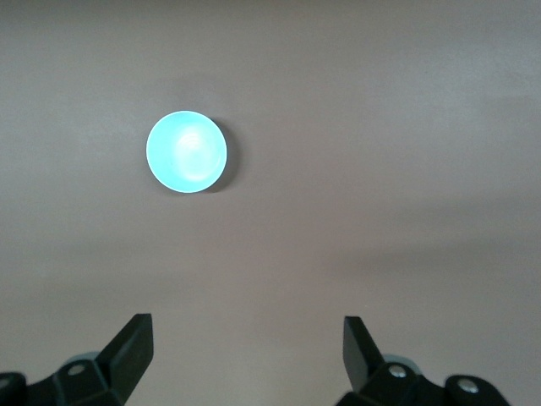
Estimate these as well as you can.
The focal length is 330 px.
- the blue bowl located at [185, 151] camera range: 52 centimetres.
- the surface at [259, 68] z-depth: 50 centimetres.
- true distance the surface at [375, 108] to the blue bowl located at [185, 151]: 30 centimetres.
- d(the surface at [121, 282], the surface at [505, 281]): 65 centimetres.
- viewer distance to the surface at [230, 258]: 55 centimetres.
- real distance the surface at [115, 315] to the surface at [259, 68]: 49 centimetres.
